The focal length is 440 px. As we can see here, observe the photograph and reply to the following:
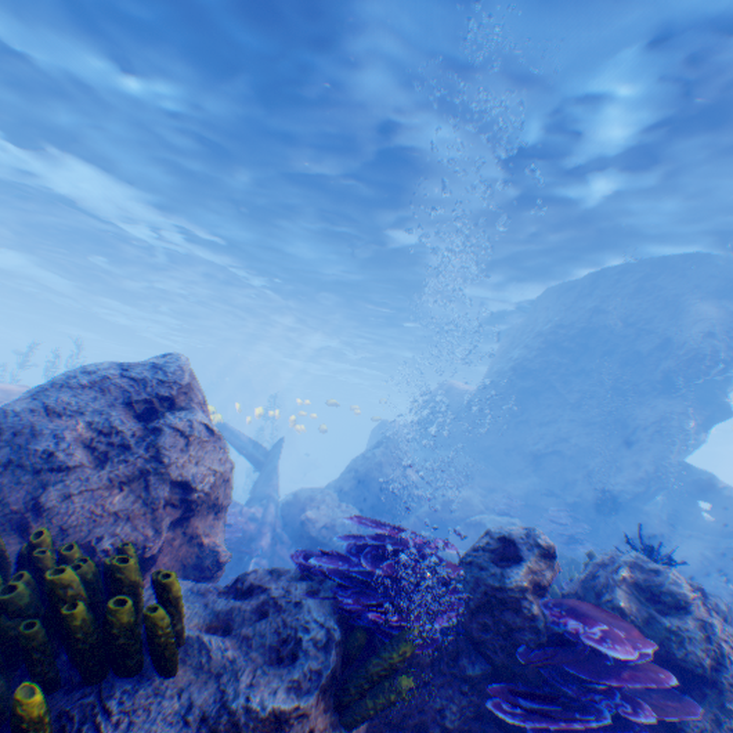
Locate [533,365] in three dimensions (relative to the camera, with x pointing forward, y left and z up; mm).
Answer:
(18544, -7177, 4)

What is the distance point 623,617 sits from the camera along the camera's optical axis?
12.5ft

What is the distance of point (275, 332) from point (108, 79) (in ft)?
81.3

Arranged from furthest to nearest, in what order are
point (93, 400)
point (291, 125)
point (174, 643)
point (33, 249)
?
1. point (33, 249)
2. point (291, 125)
3. point (93, 400)
4. point (174, 643)

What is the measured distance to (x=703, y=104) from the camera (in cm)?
965

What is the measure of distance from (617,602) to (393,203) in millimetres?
14257

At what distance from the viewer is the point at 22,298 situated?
39.9 m

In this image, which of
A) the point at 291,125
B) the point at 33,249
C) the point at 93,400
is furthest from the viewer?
the point at 33,249

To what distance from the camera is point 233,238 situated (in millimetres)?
20813

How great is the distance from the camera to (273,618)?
3.06m

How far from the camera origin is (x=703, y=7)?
7866 millimetres

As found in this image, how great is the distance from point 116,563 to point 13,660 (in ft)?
2.44

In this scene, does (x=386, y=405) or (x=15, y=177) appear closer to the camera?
(x=15, y=177)

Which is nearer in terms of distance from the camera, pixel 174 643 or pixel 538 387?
pixel 174 643

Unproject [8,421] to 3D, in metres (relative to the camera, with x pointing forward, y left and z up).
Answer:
(4.02, 3.09, -0.48)

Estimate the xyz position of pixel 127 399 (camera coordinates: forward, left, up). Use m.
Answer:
(4.65, 2.41, -0.34)

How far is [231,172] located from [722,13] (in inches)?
530

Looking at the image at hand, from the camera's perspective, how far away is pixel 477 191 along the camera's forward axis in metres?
14.1

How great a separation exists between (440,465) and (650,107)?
49.3 feet

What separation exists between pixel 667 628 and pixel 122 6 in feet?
47.6

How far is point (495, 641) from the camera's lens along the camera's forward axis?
11.3ft

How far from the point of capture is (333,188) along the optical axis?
1549cm

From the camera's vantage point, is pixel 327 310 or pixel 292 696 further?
pixel 327 310
